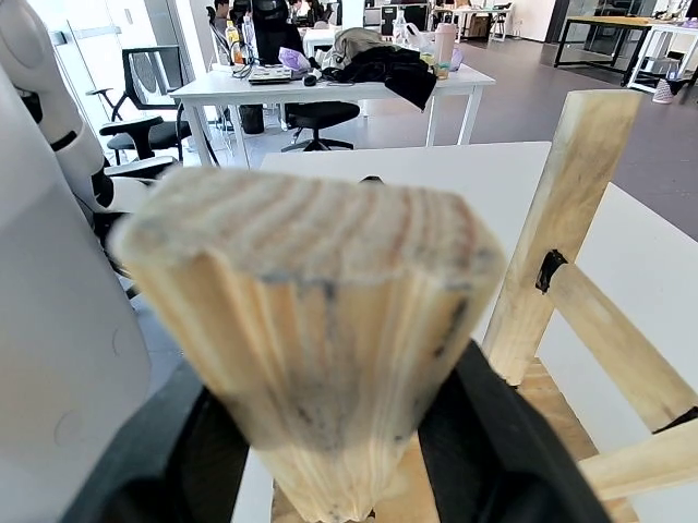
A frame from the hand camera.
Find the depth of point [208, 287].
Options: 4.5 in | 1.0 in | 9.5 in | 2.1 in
2.1 in
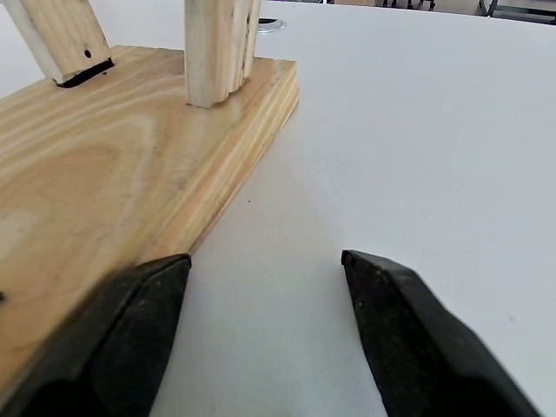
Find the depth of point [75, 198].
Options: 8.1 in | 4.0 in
4.0 in
